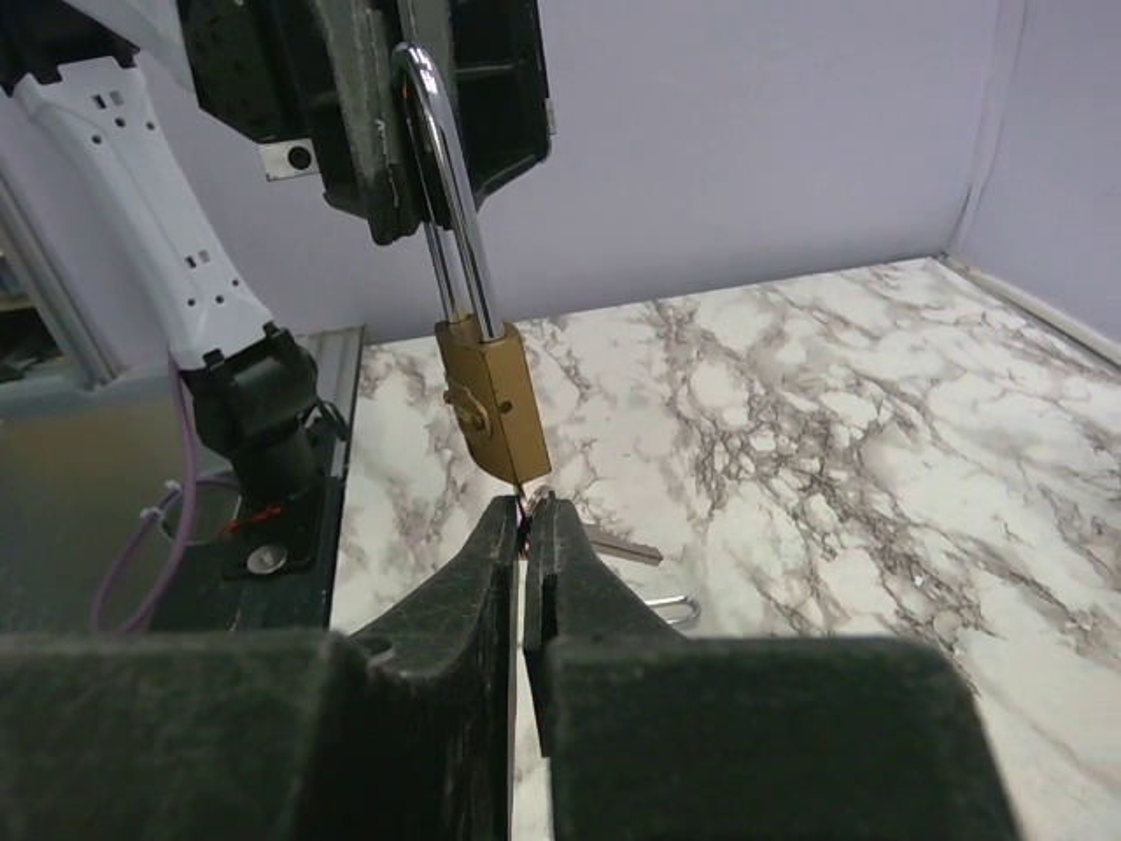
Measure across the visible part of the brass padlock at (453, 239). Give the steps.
Physical size ≈ 7.6 cm
Edges: (408, 45), (509, 480)
Size in the image = √((509 - 408)² + (480 - 45)²) = 447 px
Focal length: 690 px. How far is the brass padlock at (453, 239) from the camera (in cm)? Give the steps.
Distance = focal length × physical size / size in the image = 690 × 7.6 / 447 = 11.7 cm
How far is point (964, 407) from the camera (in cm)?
60.7
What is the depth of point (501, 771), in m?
0.071
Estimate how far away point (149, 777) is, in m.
0.030
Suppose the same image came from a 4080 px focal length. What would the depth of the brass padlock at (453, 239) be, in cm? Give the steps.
Distance = focal length × physical size / size in the image = 4080 × 7.6 / 447 = 69.4 cm
